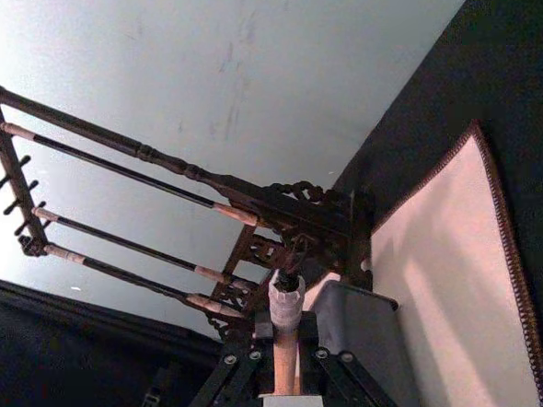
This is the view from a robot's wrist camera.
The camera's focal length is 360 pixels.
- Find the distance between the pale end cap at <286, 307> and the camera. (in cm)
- Somewhere near 14.2 cm.
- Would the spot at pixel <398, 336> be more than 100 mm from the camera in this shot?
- Yes.
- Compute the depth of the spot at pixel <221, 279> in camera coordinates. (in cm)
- 39.8 cm from the camera.
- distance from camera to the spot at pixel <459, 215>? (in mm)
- I'd estimate 207 mm.
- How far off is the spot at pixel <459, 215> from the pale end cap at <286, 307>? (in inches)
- Straight line: 4.9 in.
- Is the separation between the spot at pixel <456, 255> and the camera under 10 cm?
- No.
